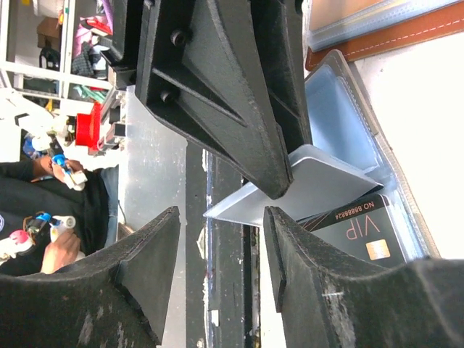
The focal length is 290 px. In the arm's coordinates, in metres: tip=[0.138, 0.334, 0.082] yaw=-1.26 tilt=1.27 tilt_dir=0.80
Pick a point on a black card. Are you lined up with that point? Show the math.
Black card: at (359, 228)
Spot straight below the gripper: (316, 212)
Error right in the image: about 0.039 m
Error up in the image: about -0.009 m
Image right, in the arm's axes = (cos(yaw), sin(yaw)) = (cos(-1.26), sin(-1.26)) = (0.306, -0.952)
Image up, in the arm's axes = (-sin(yaw), cos(yaw)) = (0.952, 0.306)
Move = error right * image right + error up * image up = 0.039 * (0.306, -0.952) + (-0.009) * (0.952, 0.306) = (0.003, -0.040) m
Target = tip + move = (0.138, 0.334) + (0.003, -0.040) = (0.141, 0.294) m
Length of the move = sqrt(0.003^2 + (-0.040)^2) = 0.040 m
Lined up (within 0.02 m)? 0.040 >= 0.02, so no
